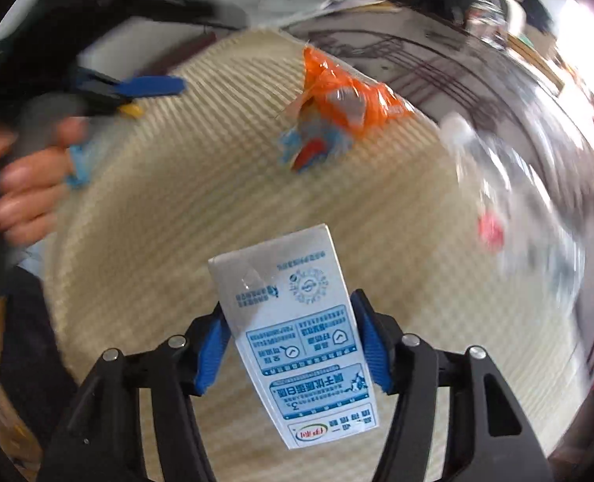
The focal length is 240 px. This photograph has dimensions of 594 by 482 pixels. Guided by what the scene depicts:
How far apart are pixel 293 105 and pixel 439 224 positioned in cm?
17.4

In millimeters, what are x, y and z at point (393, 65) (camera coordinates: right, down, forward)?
(122, -219, 227)

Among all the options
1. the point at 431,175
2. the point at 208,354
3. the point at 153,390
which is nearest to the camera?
the point at 153,390

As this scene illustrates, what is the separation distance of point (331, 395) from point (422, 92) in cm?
29.3

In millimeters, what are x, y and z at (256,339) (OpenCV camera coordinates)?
(-17, 41, 93)

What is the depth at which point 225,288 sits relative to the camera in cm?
9.6

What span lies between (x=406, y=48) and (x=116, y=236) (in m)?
0.444

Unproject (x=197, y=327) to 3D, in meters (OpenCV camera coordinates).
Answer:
(-0.040, 0.035, 0.086)

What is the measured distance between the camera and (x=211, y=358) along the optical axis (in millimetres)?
79

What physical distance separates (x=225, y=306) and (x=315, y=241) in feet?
0.152

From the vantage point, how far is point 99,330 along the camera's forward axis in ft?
0.534

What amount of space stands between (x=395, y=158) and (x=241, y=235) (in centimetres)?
13.9

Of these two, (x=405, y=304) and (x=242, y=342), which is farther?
(x=405, y=304)

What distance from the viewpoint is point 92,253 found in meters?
0.188

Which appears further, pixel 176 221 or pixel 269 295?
pixel 176 221

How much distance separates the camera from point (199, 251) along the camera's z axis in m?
0.175

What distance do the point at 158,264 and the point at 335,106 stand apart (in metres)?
0.182

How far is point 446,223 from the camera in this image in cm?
16.0

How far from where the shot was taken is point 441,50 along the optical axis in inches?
9.46

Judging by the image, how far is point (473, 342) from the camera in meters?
0.130

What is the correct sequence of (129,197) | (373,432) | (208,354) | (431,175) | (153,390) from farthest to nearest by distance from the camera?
(129,197)
(431,175)
(373,432)
(208,354)
(153,390)

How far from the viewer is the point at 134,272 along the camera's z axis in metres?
0.177

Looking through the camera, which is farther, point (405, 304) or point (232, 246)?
point (232, 246)
